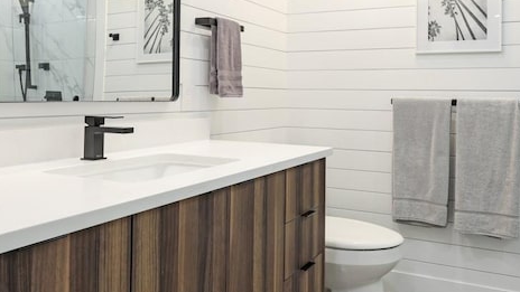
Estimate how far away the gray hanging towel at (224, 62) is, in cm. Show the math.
Edges: (226, 18), (226, 97)
Real span ≈ 34.4 cm
Span in the image = 97 - 18 = 79 px
Focal length ≈ 500 px
Distance from the camera = focal length × real span / span in the image = 500 × 34.4 / 79 = 217.7 cm
